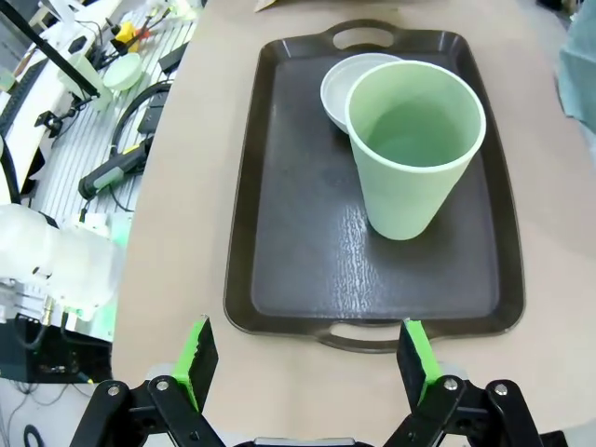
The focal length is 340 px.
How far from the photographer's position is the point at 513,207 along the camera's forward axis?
0.28m

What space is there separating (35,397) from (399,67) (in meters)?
2.13

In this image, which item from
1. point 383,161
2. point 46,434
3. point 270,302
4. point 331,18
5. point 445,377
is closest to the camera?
point 445,377

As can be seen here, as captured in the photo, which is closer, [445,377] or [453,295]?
[445,377]

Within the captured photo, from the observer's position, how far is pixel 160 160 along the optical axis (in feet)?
1.42

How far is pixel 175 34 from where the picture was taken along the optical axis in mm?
769

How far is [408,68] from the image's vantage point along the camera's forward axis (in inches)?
7.87

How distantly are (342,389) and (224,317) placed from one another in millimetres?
142

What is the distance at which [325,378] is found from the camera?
0.30 meters

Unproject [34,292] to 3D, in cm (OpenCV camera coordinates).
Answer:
(-60.1, 13.4, 59.2)

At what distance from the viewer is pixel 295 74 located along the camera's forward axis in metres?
0.42

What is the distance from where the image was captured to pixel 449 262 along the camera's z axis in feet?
1.01

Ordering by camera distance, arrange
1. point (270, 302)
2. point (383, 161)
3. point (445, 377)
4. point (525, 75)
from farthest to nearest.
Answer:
1. point (525, 75)
2. point (270, 302)
3. point (383, 161)
4. point (445, 377)

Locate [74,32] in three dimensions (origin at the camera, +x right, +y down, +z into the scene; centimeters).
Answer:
(-79.5, -71.3, 84.3)

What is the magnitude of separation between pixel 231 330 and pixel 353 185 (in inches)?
7.84

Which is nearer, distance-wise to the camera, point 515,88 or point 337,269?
point 337,269

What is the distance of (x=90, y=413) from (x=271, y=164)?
0.34 meters

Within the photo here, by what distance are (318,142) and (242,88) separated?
155 mm

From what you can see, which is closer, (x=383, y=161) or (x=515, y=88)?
(x=383, y=161)

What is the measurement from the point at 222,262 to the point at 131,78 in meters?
0.62

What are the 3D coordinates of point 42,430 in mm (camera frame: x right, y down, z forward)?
(-1400, 1072, 1214)

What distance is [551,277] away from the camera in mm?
282

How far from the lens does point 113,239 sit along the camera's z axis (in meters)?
0.57
